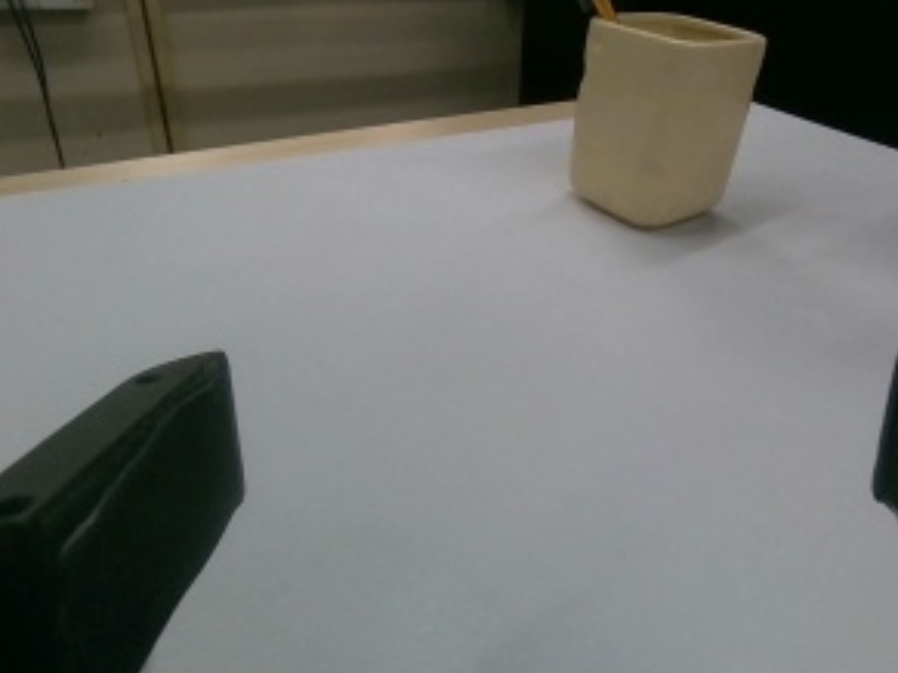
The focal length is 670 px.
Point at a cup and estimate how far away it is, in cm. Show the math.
Pixel: (665, 112)
Edges: (579, 104), (739, 138)
Span in pixels = √((739 − 579)² + (138 − 104)²) = 164 px
True span ≈ 9.8 cm
Distance = focal length × true span / span in pixels = 670 × 9.8 / 164 = 40.0 cm
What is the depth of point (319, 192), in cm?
41.7
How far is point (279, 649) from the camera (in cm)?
17.4
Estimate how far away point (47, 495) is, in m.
0.056
